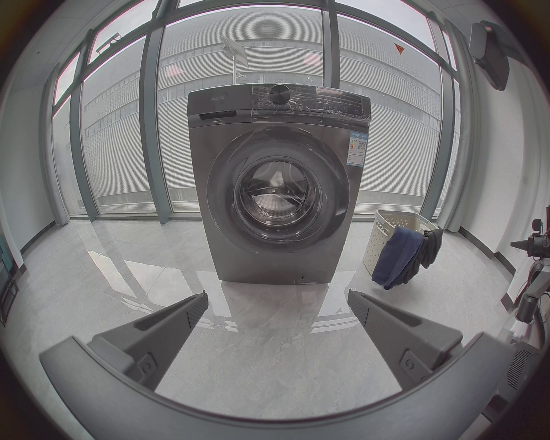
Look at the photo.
Please tell me the depth of the spot at (158, 211) as seen from the camera. A rough figure will do. -> Approx. 1196 millimeters.
Camera distance of the washing machine near (277, 184)? A rough figure will do. -> Approx. 498 millimeters.
Depth estimate for the spot at (307, 251), please. A rough figure will do. -> Approx. 617 millimeters.
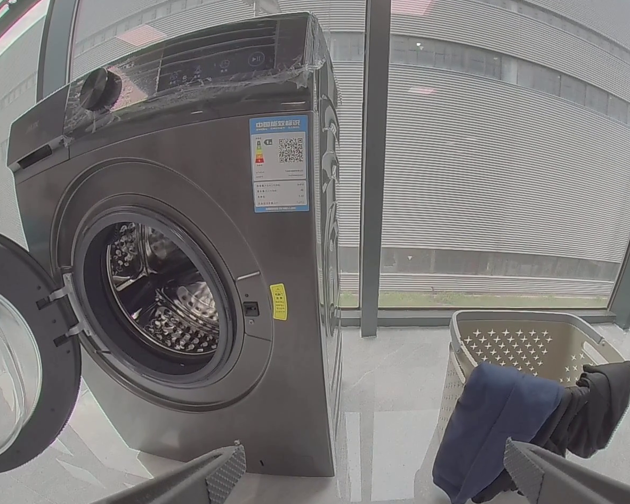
Please tell me the depth of the spot at (494, 293) as seen from the camera. A rough figure will do. -> Approx. 1142 millimeters.
Camera distance of the spot at (203, 382)? A rough figure will do. -> Approx. 459 millimeters.
Depth estimate for the clothes near (498, 417), please. A rough figure will do. -> Approx. 315 millimeters.
